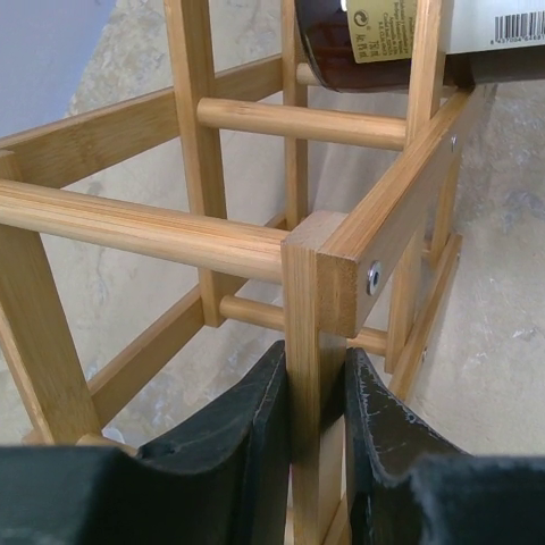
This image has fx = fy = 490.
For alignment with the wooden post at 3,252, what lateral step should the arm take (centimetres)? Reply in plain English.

In the left-right direction, the wooden post at 3,252 is displaced from the claw by 9.6cm to the left.

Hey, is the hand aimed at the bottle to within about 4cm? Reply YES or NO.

NO

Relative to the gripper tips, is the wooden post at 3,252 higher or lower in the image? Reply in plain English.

In the image, the wooden post at 3,252 appears higher than the gripper tips.

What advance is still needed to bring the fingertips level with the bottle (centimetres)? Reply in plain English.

Ignoring sideways offset, the bottle is ahead of the fingertips along the tool axis by 10.5cm.

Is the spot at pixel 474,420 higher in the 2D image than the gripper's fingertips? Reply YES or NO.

NO.

